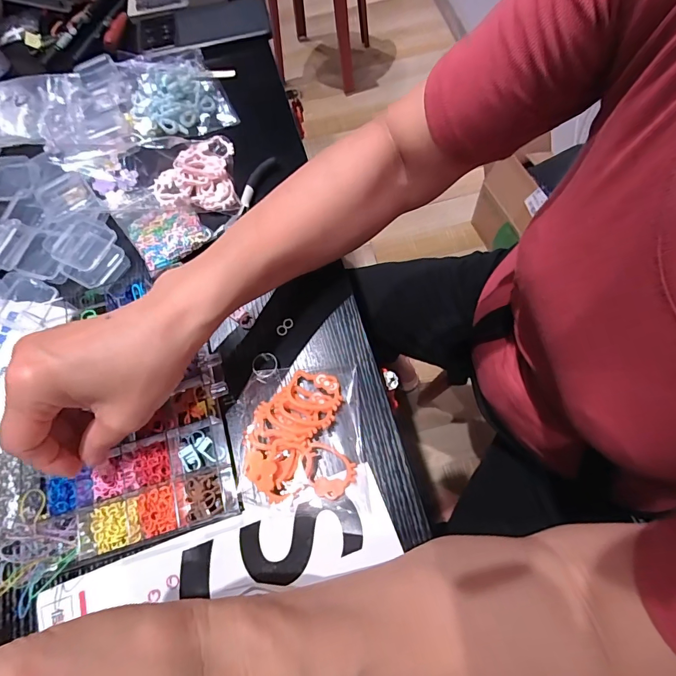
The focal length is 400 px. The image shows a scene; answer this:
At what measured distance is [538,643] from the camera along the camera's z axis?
0.211m

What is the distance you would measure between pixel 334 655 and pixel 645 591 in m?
0.162

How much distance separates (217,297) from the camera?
254 mm

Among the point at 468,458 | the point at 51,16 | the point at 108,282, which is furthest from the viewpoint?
the point at 468,458

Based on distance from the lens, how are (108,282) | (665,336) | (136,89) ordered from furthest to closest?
(136,89), (108,282), (665,336)

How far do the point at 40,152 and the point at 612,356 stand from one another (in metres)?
0.549

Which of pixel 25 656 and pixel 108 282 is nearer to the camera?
pixel 25 656

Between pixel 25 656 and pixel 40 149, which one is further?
pixel 40 149

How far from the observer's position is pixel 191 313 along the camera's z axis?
247 millimetres

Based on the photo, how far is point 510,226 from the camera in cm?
105.3

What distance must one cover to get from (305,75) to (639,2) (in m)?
1.533

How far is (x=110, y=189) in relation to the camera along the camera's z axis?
15.69 inches

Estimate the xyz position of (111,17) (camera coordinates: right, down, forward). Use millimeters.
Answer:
(-273, -385, 482)

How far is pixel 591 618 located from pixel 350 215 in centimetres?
29.0

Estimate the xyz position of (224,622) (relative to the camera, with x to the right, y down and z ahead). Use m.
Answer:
(-0.046, 0.114, 0.161)

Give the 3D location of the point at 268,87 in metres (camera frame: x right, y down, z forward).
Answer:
(-0.081, -0.295, 0.472)

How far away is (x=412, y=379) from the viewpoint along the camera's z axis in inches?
40.03

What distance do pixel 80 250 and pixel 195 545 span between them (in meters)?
0.270

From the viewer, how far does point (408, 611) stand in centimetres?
20.0

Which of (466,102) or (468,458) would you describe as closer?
(466,102)

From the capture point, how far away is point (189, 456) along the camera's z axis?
298 millimetres

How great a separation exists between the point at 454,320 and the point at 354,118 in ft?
3.569

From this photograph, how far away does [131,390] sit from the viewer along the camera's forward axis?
0.232m
